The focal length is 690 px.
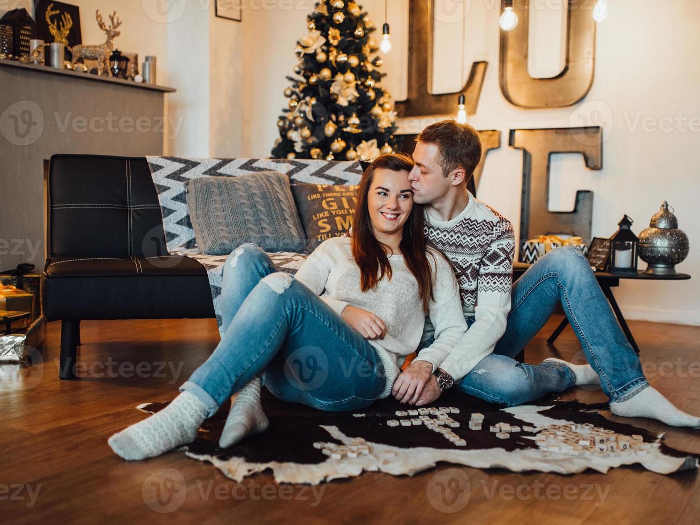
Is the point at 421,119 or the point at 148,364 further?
the point at 421,119

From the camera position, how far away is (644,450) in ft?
5.36

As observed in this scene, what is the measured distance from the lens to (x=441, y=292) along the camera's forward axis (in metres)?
1.88

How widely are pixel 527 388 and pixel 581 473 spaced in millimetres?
475

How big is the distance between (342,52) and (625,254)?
7.45ft

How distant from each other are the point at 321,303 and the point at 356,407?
1.24 ft

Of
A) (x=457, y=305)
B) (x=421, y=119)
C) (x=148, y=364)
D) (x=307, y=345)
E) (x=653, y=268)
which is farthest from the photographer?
(x=421, y=119)

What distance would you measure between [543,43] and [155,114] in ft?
8.22

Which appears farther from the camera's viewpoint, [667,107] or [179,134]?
[179,134]

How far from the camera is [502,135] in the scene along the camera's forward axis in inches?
177

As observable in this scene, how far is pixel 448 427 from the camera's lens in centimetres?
176

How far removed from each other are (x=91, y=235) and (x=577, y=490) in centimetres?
213

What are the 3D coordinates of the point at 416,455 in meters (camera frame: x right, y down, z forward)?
(0.15, 0.43, 1.55)

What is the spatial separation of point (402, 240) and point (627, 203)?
2.69m

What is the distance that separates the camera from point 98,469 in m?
1.46

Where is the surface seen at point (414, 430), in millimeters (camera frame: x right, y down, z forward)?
(161, 418, 1724)

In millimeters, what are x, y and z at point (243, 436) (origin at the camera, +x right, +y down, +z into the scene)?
(-237, 390, 1550)

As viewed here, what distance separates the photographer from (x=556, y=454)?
5.25 feet

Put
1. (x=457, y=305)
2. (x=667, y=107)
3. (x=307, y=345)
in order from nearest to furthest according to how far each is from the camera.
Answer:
(x=307, y=345), (x=457, y=305), (x=667, y=107)

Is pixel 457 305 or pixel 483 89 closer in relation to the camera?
pixel 457 305

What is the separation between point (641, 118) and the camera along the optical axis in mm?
4057

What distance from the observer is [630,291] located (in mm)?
4162

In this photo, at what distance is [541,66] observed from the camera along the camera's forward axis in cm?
431
